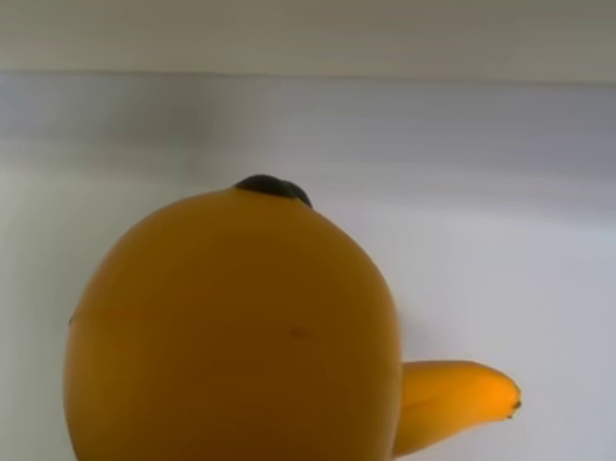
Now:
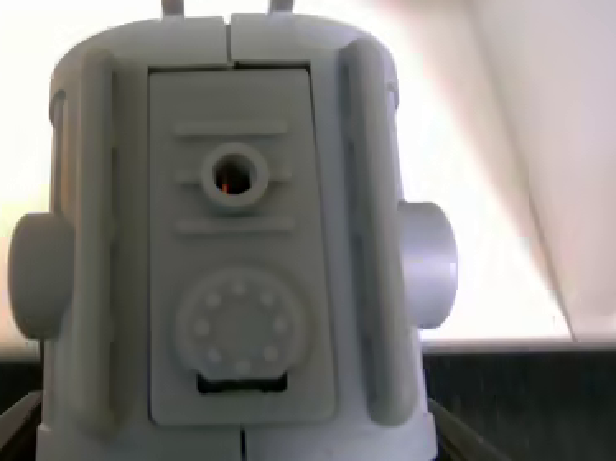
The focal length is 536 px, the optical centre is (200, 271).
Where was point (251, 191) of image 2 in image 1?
moved
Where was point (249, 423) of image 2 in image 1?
moved
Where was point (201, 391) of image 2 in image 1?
moved
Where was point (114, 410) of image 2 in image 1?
moved
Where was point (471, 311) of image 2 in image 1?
out of view
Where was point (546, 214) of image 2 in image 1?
out of view
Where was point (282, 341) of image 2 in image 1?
moved
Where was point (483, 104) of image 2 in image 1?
out of view
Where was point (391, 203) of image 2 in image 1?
moved
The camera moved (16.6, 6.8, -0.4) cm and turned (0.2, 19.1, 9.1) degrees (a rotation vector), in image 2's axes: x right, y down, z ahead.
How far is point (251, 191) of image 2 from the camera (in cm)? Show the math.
In image 1: it moved, so can't triangulate
Estimated depth ≈ 6.9 cm
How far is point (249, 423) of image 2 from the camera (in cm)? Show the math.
In image 1: it moved, so can't triangulate
Estimated depth ≈ 6.5 cm
